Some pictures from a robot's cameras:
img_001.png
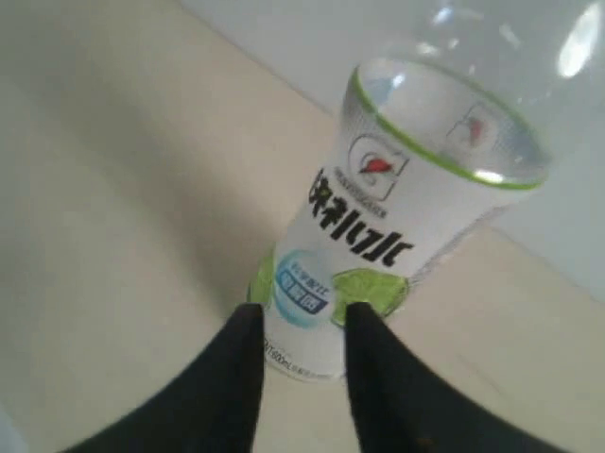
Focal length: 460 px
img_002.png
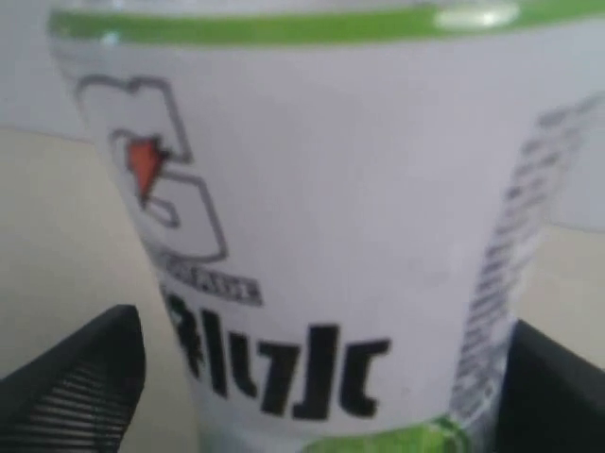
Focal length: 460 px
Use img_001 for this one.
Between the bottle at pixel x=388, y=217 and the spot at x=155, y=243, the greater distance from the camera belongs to the spot at x=155, y=243.
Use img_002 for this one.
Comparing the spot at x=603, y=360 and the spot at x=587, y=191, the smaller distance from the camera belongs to the spot at x=603, y=360.
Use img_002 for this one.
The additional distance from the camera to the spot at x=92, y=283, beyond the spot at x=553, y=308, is 4.4 cm.
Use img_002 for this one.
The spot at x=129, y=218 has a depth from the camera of 32.8 cm.
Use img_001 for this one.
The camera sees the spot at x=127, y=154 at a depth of 30.6 cm.
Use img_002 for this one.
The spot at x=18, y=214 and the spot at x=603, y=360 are 36.7 cm apart.
